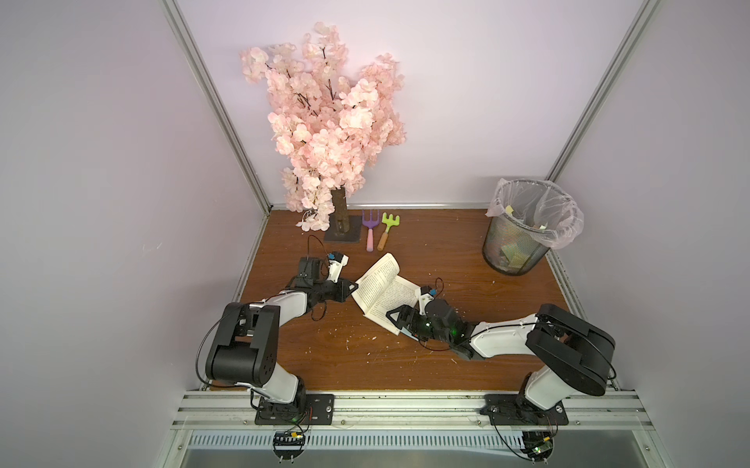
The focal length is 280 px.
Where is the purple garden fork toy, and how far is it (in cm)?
(370, 224), 116.9 cm
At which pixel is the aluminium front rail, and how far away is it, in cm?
(395, 410), 76.3 cm
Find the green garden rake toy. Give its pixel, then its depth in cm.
(389, 221), 118.4 cm
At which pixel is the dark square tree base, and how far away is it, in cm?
(353, 234), 114.6 cm
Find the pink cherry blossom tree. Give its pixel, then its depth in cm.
(327, 127), 68.8 cm
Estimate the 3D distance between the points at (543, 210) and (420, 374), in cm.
65.7
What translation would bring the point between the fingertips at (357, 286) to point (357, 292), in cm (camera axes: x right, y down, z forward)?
0.1, 2.0, -0.9
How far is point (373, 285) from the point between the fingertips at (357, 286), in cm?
5.2
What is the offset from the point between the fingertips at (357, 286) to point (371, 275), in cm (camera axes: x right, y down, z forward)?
4.5, -3.2, 0.6
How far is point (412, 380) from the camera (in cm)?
80.4
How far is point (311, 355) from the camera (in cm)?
84.9
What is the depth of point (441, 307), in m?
0.69
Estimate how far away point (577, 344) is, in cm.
47.8
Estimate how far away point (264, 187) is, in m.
1.22
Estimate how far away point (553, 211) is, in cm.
90.0
